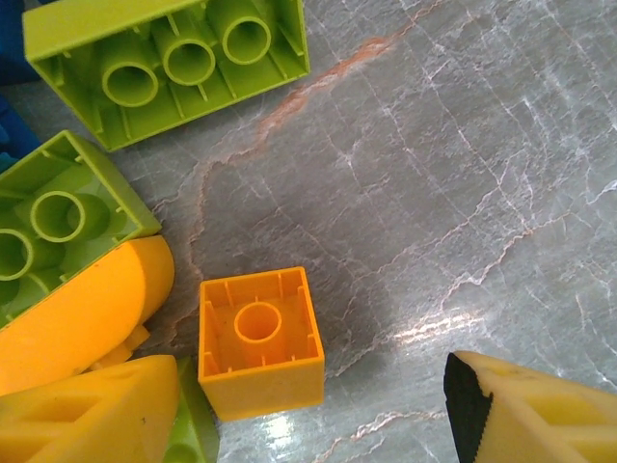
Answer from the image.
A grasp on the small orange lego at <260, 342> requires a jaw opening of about 31 millimetres.
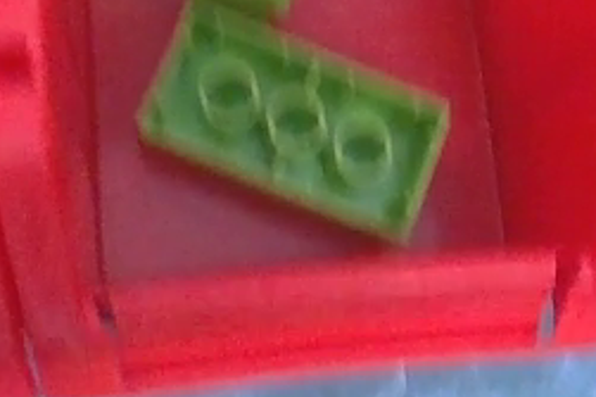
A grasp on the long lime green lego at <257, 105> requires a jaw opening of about 33 millimetres.
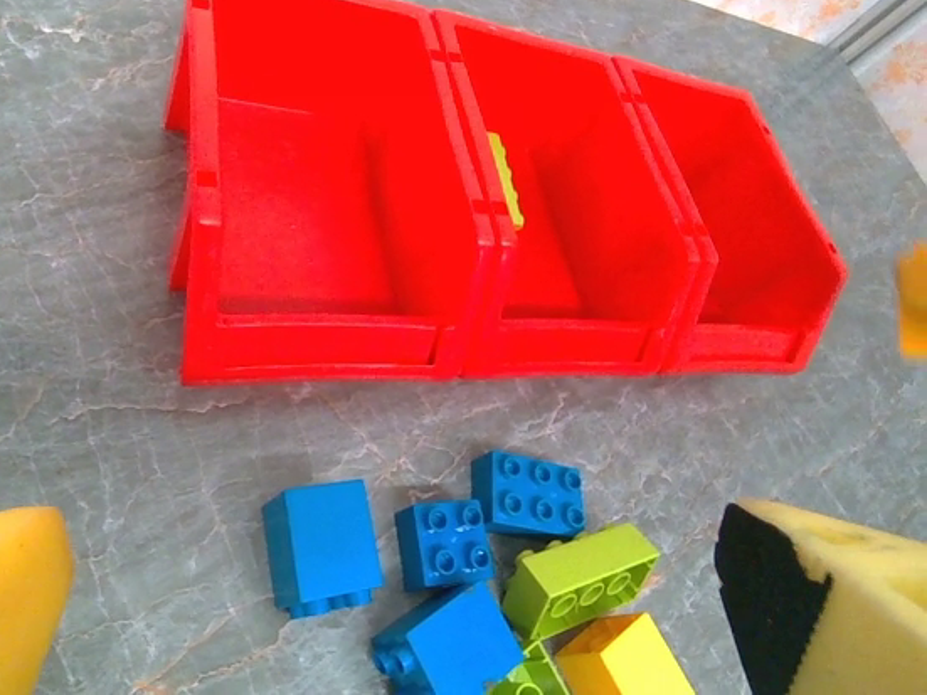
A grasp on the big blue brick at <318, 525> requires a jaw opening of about 40 millimetres.
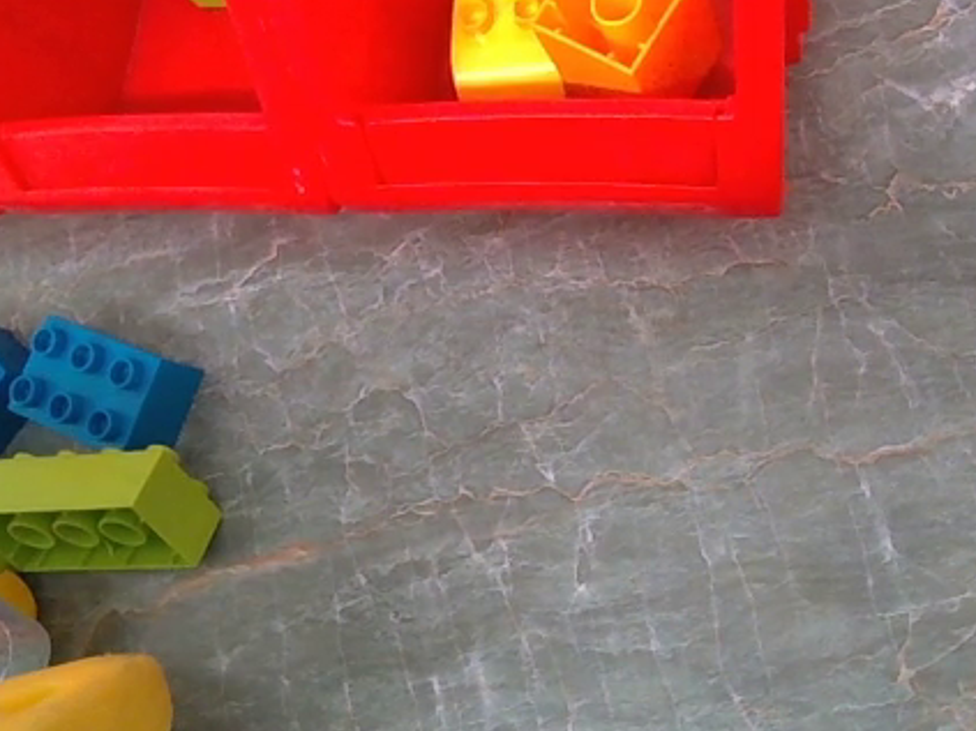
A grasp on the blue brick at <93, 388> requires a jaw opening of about 31 millimetres.
